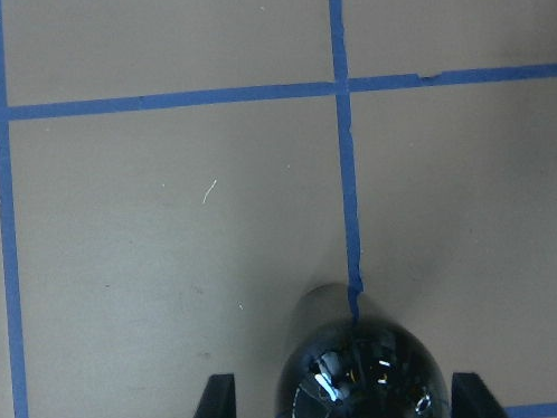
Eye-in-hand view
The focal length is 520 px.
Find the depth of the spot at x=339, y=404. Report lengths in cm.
About 19.0 centimeters.
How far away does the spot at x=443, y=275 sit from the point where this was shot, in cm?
About 36.1 centimeters.
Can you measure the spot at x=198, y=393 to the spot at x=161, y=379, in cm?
About 2.8 centimeters.
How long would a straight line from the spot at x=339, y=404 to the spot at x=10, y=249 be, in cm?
About 28.4 centimeters.
